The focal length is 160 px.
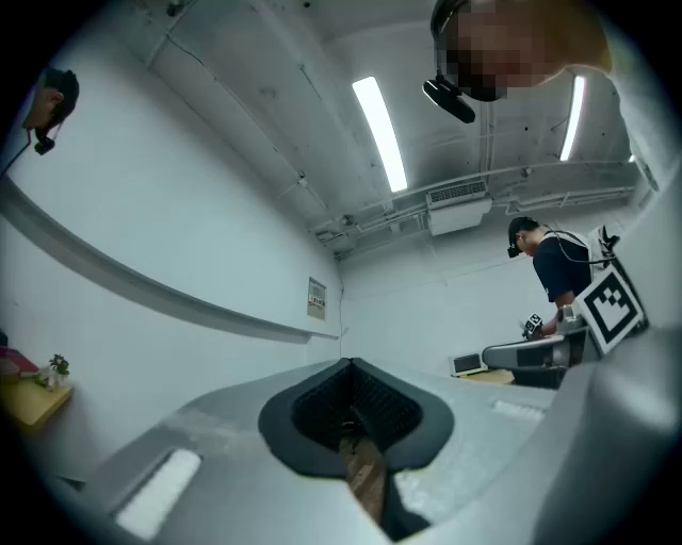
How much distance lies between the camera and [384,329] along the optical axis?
7.609 ft

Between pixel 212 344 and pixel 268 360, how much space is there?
589 mm

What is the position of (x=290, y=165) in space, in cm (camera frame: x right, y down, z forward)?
(-60.0, -122.6, 150.7)

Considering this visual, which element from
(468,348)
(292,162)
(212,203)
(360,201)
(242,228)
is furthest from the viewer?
(360,201)

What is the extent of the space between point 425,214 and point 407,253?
72.7 cm

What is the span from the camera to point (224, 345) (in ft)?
3.544

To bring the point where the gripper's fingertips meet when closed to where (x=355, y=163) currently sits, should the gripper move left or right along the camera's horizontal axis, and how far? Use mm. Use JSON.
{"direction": "right", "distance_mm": 124}

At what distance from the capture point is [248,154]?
1412mm

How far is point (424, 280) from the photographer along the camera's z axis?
2353 millimetres

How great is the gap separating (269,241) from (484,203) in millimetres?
2839

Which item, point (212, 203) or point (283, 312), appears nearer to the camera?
point (212, 203)

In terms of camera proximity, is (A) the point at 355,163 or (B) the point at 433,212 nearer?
(A) the point at 355,163

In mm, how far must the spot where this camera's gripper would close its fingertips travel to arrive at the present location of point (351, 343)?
2547

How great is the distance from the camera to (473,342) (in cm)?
168.8

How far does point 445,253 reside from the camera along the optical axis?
2356 millimetres

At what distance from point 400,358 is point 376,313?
75.8 cm

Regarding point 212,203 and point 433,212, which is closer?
point 212,203

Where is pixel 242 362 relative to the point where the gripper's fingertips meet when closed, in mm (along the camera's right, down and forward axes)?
(-909, 700, 1063)

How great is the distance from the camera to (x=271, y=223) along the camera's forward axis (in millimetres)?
1722

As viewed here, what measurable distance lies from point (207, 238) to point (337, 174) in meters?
1.728

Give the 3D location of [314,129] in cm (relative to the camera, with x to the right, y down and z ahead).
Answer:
(-34.0, -166.6, 141.6)

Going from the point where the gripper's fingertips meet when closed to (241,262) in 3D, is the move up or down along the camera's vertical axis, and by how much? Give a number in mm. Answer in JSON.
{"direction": "up", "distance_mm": 182}

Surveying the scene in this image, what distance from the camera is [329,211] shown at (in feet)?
7.392

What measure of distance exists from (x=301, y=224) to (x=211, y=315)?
67.85 inches

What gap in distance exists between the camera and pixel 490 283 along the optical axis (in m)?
1.852

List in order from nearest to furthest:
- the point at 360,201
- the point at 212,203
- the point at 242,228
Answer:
the point at 212,203
the point at 242,228
the point at 360,201

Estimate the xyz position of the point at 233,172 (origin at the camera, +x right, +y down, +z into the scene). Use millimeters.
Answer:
(-1159, -1087, 1306)
